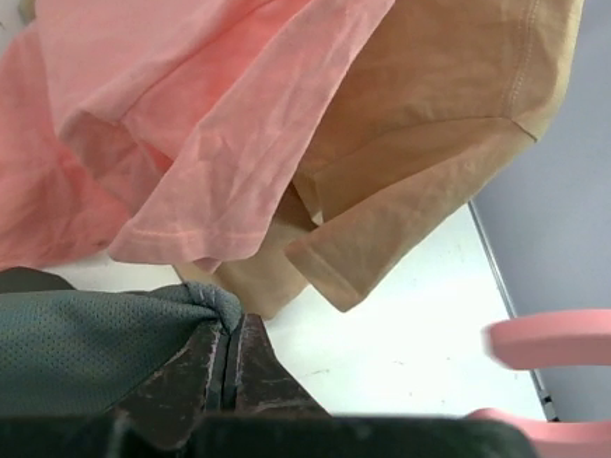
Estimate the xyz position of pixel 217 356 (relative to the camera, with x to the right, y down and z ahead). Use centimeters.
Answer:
(-1.7, 2.5, 10.6)

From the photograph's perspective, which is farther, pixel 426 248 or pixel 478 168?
pixel 426 248

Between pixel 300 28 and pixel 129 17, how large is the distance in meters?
0.154

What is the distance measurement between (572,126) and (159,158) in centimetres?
63.7

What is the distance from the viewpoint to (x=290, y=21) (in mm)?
199

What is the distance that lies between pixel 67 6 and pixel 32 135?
0.121 metres

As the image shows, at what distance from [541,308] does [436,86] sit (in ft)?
1.762

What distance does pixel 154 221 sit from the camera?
257 mm

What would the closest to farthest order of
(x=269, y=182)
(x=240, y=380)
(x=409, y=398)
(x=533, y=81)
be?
(x=240, y=380)
(x=269, y=182)
(x=533, y=81)
(x=409, y=398)

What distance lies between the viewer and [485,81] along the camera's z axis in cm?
36.0

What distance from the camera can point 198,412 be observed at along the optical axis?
7.8 cm

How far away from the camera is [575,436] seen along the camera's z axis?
167mm

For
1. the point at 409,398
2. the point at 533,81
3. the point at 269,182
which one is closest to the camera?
the point at 269,182

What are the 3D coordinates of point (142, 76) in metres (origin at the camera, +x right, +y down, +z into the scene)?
(-0.081, -0.076, 0.272)

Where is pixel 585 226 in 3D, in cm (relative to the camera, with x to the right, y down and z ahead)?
(37.1, -0.3, 76.6)

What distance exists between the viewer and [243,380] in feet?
0.306

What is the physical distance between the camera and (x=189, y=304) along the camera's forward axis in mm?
143

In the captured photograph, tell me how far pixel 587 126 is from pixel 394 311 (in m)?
0.367

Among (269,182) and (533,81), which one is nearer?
(269,182)

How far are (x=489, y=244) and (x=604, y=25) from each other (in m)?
0.312

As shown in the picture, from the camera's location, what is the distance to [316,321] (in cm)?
57.5

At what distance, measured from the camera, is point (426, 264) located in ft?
2.345

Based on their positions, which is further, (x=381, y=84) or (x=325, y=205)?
(x=325, y=205)
